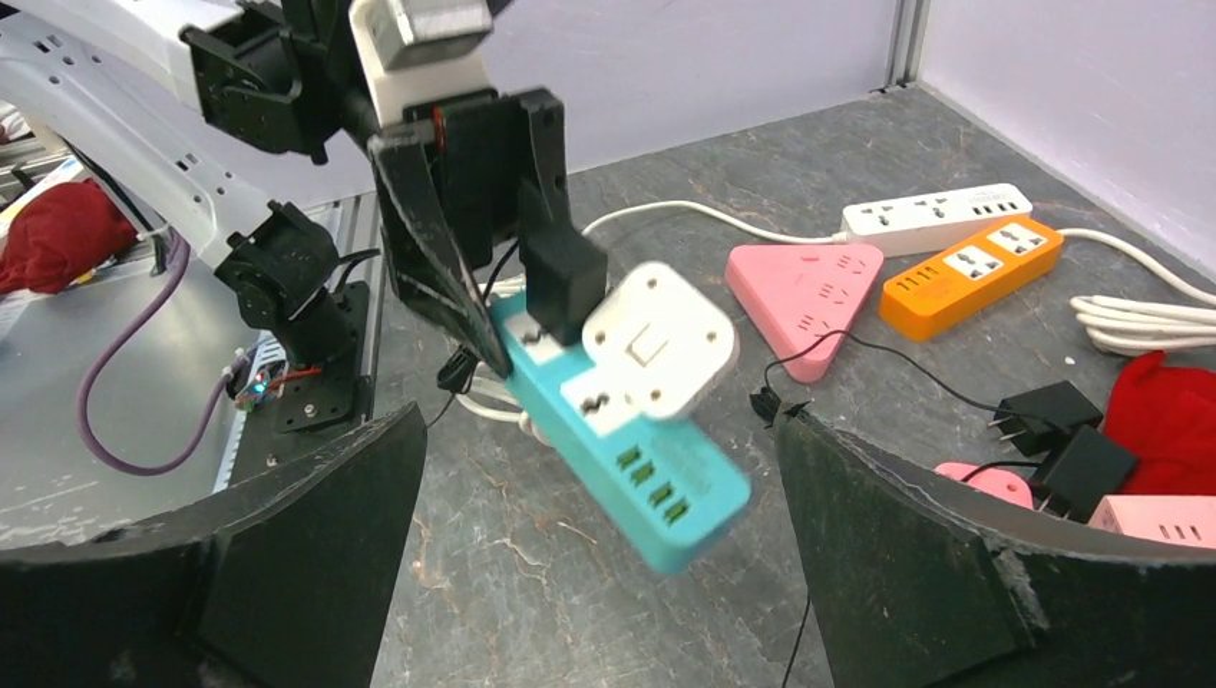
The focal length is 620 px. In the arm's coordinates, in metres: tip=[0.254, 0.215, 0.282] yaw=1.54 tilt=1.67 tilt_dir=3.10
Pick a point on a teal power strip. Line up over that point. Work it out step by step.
Teal power strip: pixel (668, 488)
Where the gripper would land: below the picture
Error right in the picture ≈ 0.013 m
Error up in the picture ≈ 0.047 m
Picture right, in the arm's axes = (cos(yaw), sin(yaw)) = (cos(1.54), sin(1.54)) = (0.031, 1.000)
Picture up, in the arm's axes = (-sin(yaw), cos(yaw)) = (-1.000, 0.031)
Move = error right × picture right + error up × picture up = 0.013 × (0.031, 1.000) + 0.047 × (-1.000, 0.031) = (-0.047, 0.014) m
Goal = tip + move = (0.254, 0.215) + (-0.047, 0.014) = (0.207, 0.229) m
Length of the move = √((-0.047)² + 0.014²) = 0.049 m
Lined up to begin with (within 0.02 m)? 0.049 ≥ 0.02, so no
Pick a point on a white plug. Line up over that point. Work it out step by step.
White plug: pixel (660, 337)
Where the gripper would land: below the picture
Error right in the picture ≈ 0.015 m
Error up in the picture ≈ 0.102 m
Picture right, in the arm's axes = (cos(yaw), sin(yaw)) = (cos(1.54), sin(1.54)) = (0.031, 1.000)
Picture up, in the arm's axes = (-sin(yaw), cos(yaw)) = (-1.000, 0.031)
Move = error right × picture right + error up × picture up = 0.015 × (0.031, 1.000) + 0.102 × (-1.000, 0.031) = (-0.102, 0.018) m
Goal = tip + move = (0.254, 0.215) + (-0.102, 0.018) = (0.152, 0.233) m
Length of the move = √((-0.102)² + 0.018²) = 0.104 m
Lined up to begin with (within 0.02 m)? 0.104 ≥ 0.02, so no
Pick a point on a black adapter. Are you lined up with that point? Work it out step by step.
Black adapter: pixel (1040, 416)
Where the gripper would land: below the picture
Error right in the picture ≈ 0.251 m
Error up in the picture ≈ 0.156 m
Picture right, in the arm's axes = (cos(yaw), sin(yaw)) = (cos(1.54), sin(1.54)) = (0.031, 1.000)
Picture up, in the arm's axes = (-sin(yaw), cos(yaw)) = (-1.000, 0.031)
Move = error right × picture right + error up × picture up = 0.251 × (0.031, 1.000) + 0.156 × (-1.000, 0.031) = (-0.148, 0.256) m
Goal = tip + move = (0.254, 0.215) + (-0.148, 0.256) = (0.106, 0.471) m
Length of the move = √((-0.148)² + 0.256²) = 0.296 m
Lined up (within 0.02 m)? 0.296 ≥ 0.02, so no
